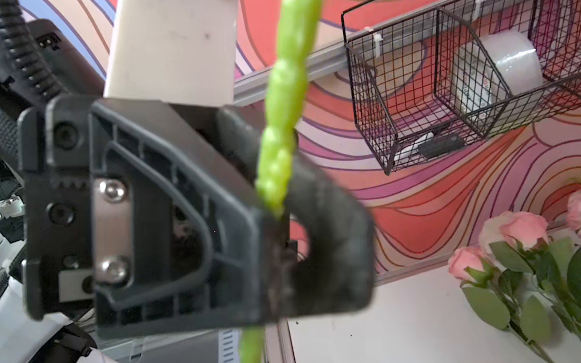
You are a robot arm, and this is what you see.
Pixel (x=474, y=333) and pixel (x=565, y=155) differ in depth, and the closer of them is pixel (x=474, y=333).
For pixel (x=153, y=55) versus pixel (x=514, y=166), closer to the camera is pixel (x=153, y=55).
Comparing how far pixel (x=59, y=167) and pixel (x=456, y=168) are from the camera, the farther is pixel (x=456, y=168).
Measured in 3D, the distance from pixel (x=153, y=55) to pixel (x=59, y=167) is 1.9 inches.
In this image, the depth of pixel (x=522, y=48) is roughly 16.5 inches.
